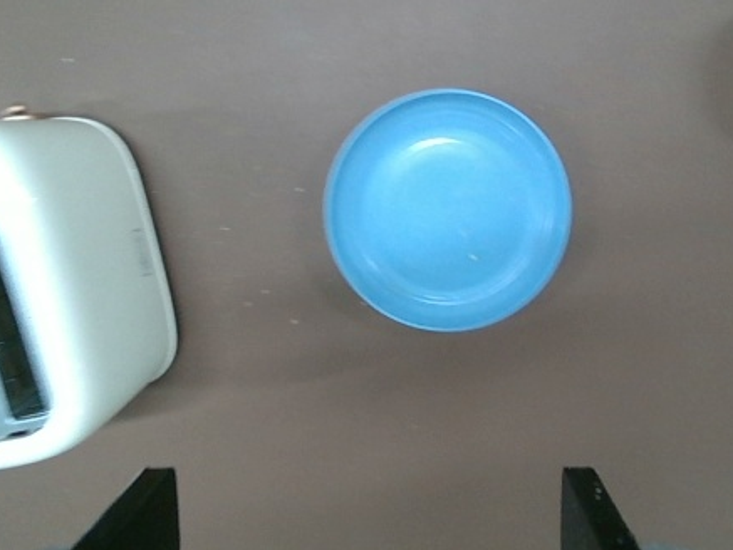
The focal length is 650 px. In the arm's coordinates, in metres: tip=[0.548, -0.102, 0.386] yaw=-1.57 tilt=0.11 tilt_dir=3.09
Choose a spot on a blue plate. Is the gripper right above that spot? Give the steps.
Blue plate: pixel (447, 190)
Where the gripper would land: (403, 218)
Error right in the picture ~ 0.037 m
Error up in the picture ~ 0.023 m
Picture right, in the arm's axes = (cos(yaw), sin(yaw)) = (cos(-1.57), sin(-1.57)) = (0.001, -1.000)
Picture up, in the arm's axes = (-sin(yaw), cos(yaw)) = (1.000, 0.001)
Move = error right * picture right + error up * picture up = 0.037 * (0.001, -1.000) + 0.023 * (1.000, 0.001) = (0.023, -0.037) m
Goal = tip + move = (0.548, -0.102) + (0.023, -0.037) = (0.571, -0.139) m
Length of the move = sqrt(0.023**2 + (-0.037)**2) = 0.044 m
Lined up (within 0.02 m)? 0.044 >= 0.02, so no
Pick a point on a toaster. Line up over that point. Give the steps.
Toaster: pixel (22, 304)
Where the gripper would land: (403, 218)
Error right in the picture ~ -0.230 m
Error up in the picture ~ -0.022 m
Picture right, in the arm's axes = (cos(yaw), sin(yaw)) = (cos(-1.57), sin(-1.57)) = (0.001, -1.000)
Picture up, in the arm's axes = (-sin(yaw), cos(yaw)) = (1.000, 0.001)
Move = error right * picture right + error up * picture up = -0.230 * (0.001, -1.000) + (-0.022) * (1.000, 0.001) = (-0.022, 0.230) m
Goal = tip + move = (0.548, -0.102) + (-0.022, 0.230) = (0.526, 0.128) m
Length of the move = sqrt((-0.022)**2 + 0.230**2) = 0.231 m
Lined up to begin with (within 0.02 m)? 0.231 >= 0.02, so no
